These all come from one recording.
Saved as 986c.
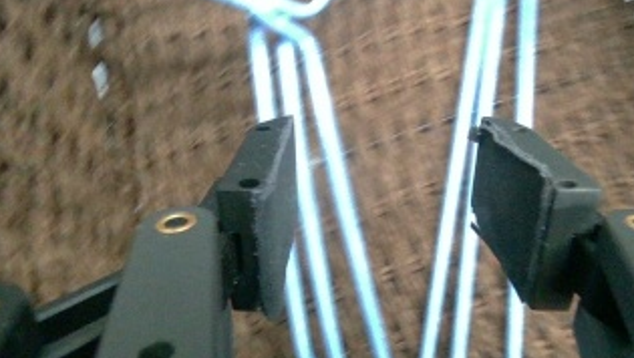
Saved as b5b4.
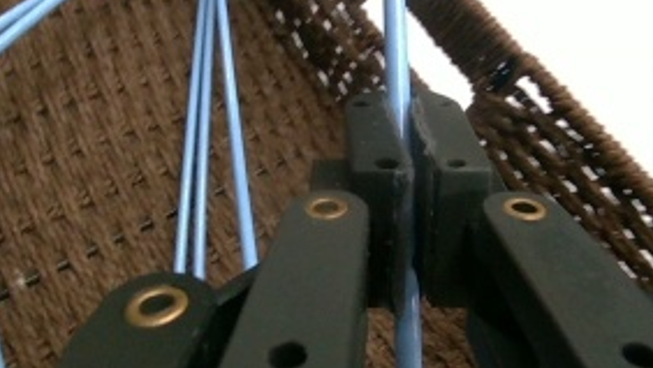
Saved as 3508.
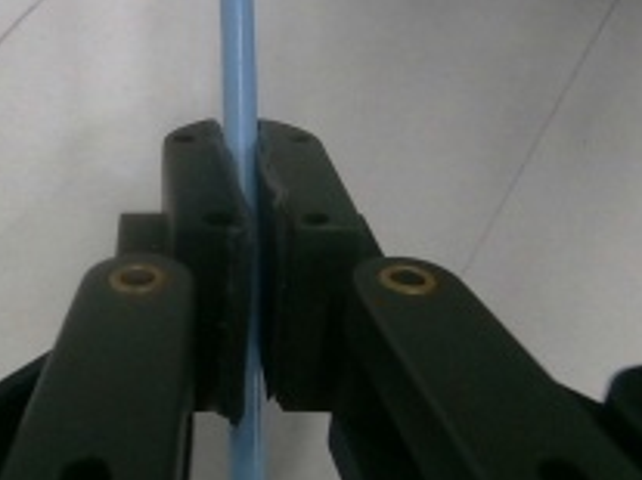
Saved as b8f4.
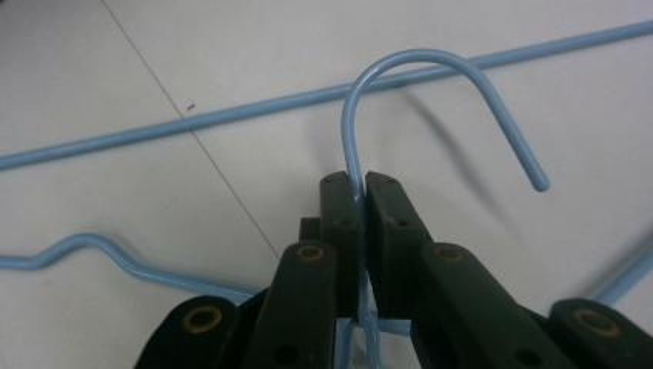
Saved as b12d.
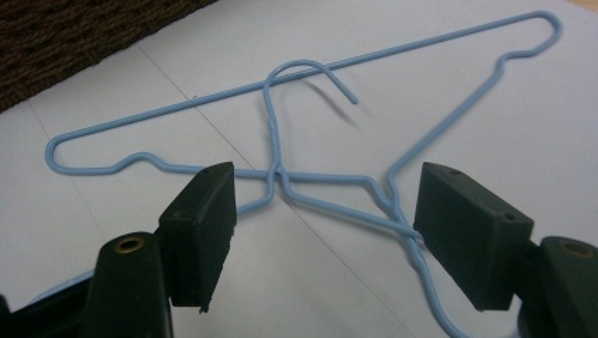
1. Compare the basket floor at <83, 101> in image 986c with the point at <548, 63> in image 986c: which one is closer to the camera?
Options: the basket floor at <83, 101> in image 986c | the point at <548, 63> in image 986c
the basket floor at <83, 101> in image 986c
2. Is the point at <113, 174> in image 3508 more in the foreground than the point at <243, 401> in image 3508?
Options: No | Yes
No
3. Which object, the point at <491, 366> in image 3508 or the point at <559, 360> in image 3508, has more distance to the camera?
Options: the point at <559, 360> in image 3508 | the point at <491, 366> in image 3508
the point at <559, 360> in image 3508
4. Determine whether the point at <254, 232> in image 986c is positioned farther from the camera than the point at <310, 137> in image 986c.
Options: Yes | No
No
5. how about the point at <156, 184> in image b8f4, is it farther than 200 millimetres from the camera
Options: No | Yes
No
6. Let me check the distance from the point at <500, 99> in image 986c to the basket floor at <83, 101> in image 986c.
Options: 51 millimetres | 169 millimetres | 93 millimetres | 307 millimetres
169 millimetres
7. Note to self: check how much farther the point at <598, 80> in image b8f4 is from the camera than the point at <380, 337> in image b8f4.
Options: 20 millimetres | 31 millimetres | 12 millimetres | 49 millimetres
31 millimetres
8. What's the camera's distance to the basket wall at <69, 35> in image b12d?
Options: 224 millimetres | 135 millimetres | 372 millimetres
224 millimetres
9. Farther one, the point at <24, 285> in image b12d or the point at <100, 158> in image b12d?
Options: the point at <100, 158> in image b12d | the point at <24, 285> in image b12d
the point at <100, 158> in image b12d
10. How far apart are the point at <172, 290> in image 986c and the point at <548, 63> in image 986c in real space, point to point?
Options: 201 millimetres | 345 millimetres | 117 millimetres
201 millimetres
